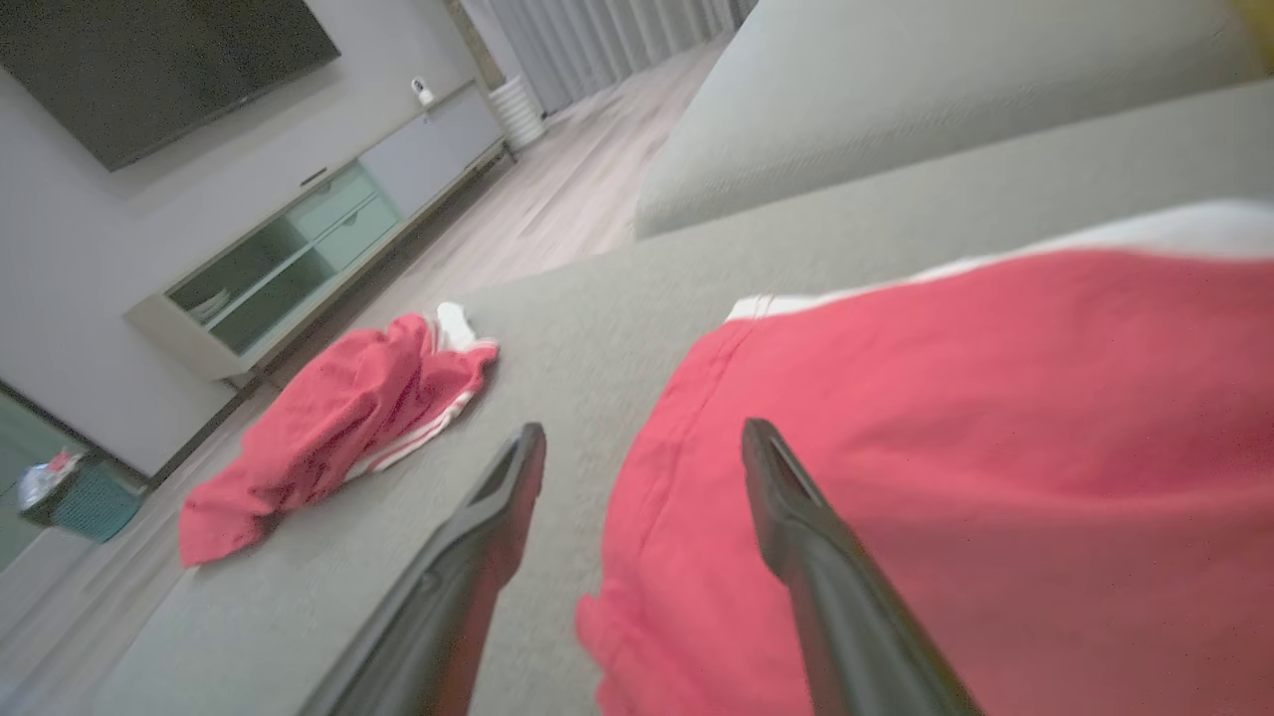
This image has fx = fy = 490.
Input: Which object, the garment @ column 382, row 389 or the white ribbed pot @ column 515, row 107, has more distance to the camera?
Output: The white ribbed pot sits farther back.
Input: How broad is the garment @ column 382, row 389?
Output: I'd put it at 7.4 cm.
